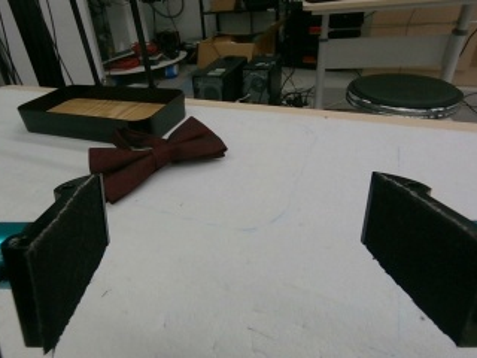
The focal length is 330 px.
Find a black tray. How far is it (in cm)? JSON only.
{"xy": [76, 126], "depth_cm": 36.4}
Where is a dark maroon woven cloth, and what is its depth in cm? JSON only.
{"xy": [127, 163], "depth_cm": 27.7}
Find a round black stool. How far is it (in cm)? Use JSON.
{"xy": [415, 96], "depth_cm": 94.1}
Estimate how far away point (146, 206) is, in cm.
25.3
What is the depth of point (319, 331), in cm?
15.4
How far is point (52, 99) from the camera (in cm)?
44.9
